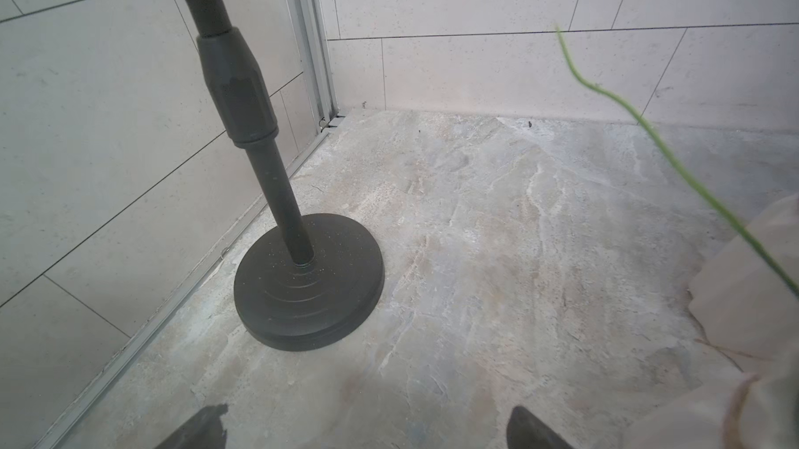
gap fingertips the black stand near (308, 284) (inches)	5
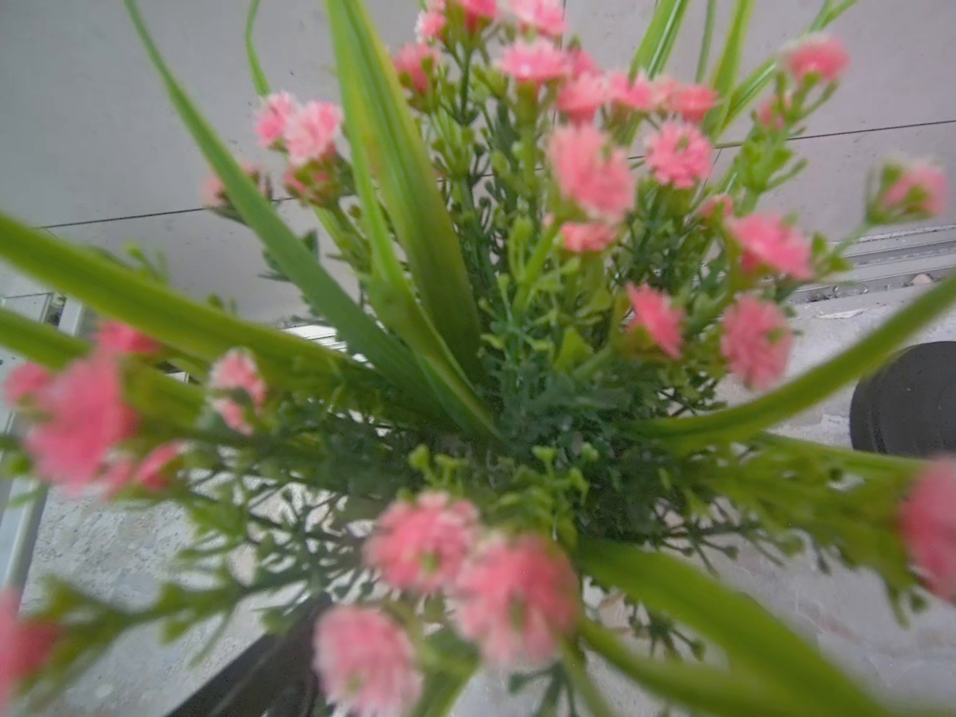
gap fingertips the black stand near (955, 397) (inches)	9
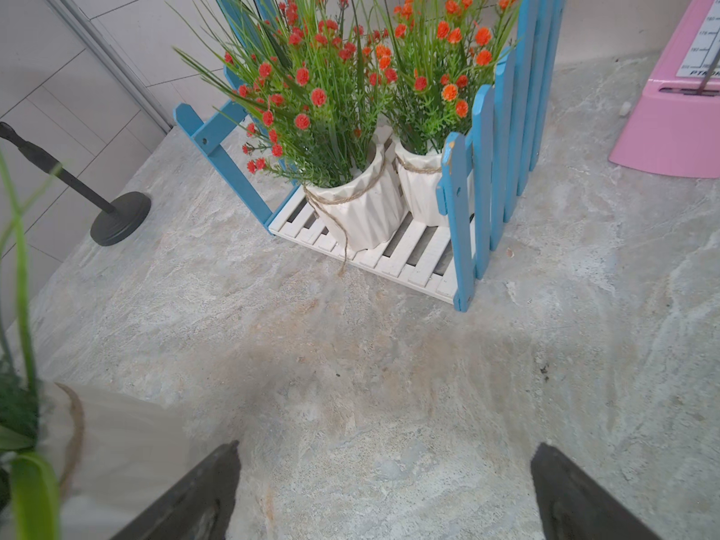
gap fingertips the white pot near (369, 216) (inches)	9
